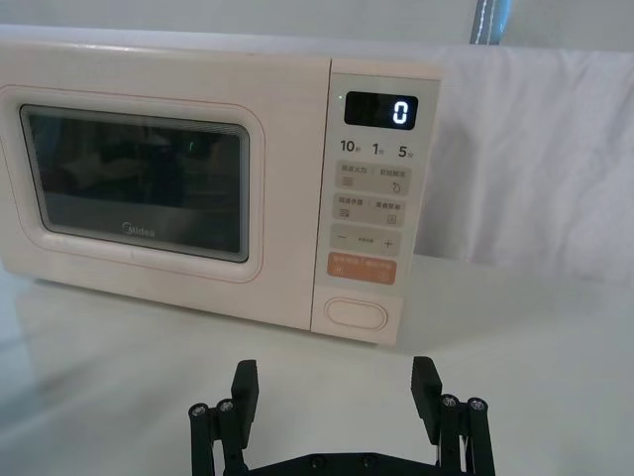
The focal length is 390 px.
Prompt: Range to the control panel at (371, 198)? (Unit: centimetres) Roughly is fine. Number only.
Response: 31

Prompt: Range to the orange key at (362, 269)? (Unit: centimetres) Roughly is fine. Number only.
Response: 34

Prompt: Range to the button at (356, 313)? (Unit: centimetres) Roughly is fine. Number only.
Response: 35

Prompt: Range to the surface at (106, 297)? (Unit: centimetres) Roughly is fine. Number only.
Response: 42

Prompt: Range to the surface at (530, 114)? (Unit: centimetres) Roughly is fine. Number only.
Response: 57

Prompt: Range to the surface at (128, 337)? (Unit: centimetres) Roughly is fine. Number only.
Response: 36

